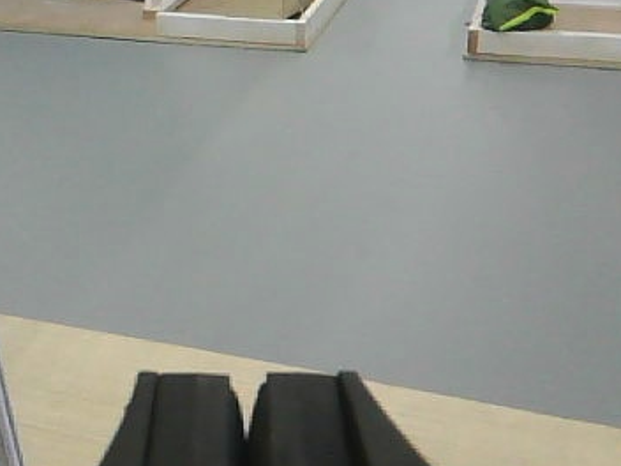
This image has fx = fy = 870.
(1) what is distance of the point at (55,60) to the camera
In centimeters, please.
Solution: 281.9 cm
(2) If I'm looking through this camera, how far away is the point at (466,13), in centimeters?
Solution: 312.5 cm
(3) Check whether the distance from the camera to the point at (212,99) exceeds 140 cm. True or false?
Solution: true
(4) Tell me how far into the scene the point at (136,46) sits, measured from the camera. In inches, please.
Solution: 114.8 in
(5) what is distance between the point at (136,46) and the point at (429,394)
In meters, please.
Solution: 1.901 m
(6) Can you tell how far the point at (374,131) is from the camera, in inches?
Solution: 91.5 in
